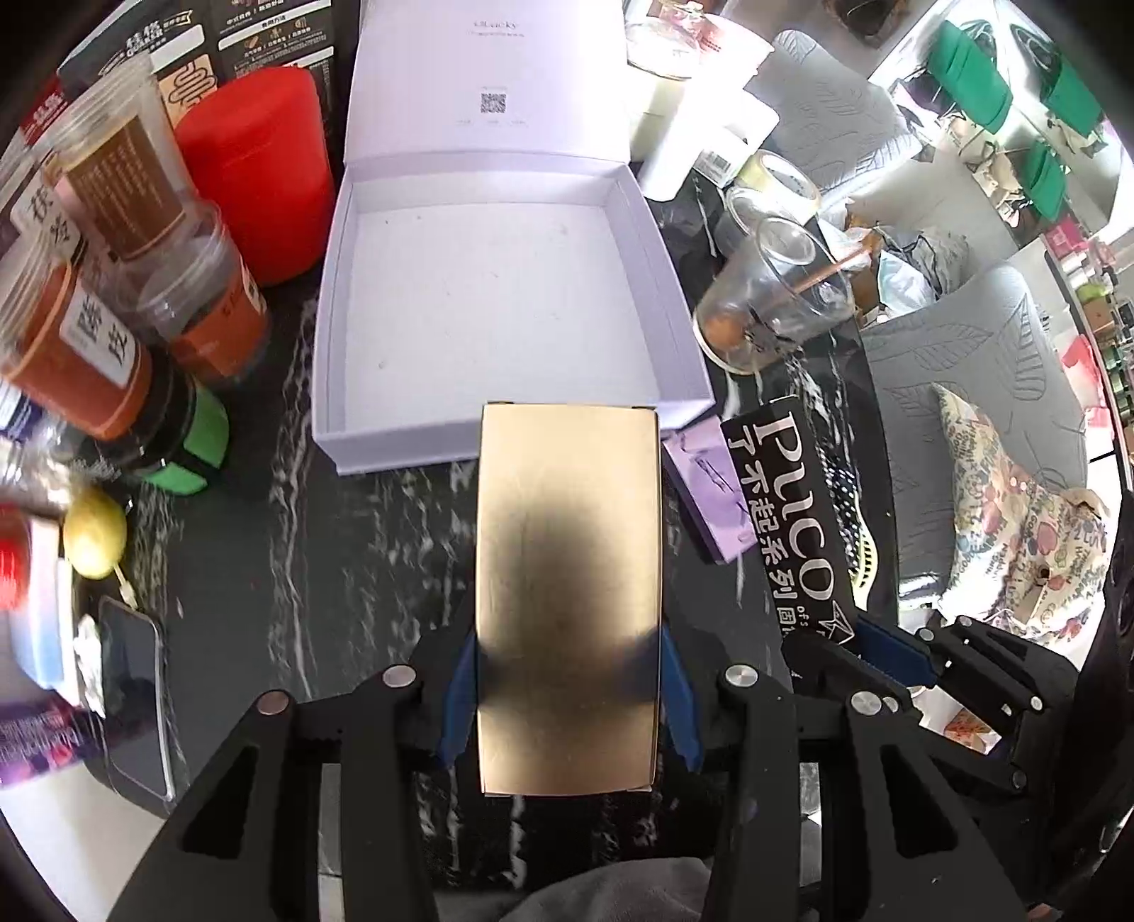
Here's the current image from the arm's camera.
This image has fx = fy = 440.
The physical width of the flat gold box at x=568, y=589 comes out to 4.3 centimeters.
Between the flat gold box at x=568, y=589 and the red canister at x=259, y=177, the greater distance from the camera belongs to the red canister.
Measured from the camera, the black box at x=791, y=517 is 13.2 centimeters away.
